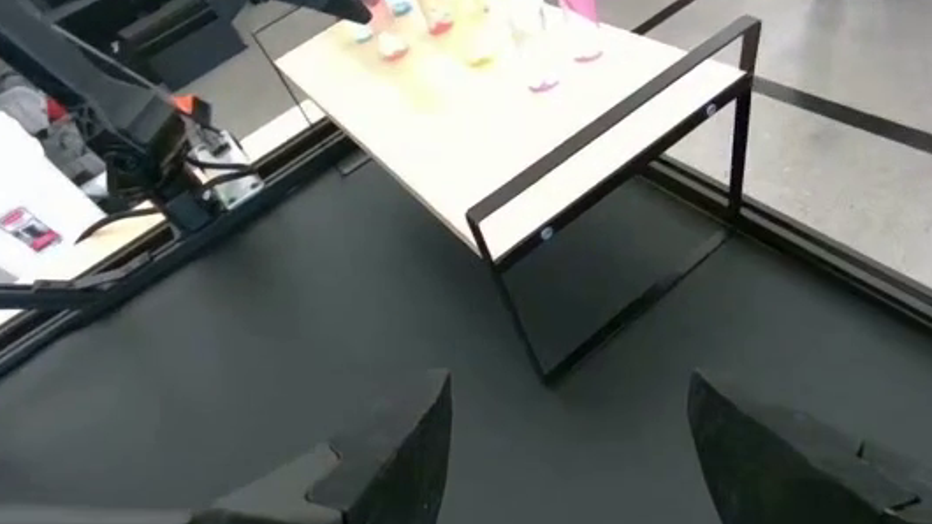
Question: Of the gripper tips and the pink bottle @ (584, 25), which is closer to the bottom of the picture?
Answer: The gripper tips.

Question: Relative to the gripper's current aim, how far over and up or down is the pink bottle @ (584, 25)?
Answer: 36 mm right / 90 mm up.

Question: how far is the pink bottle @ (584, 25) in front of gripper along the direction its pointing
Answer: Approximately 324 mm.

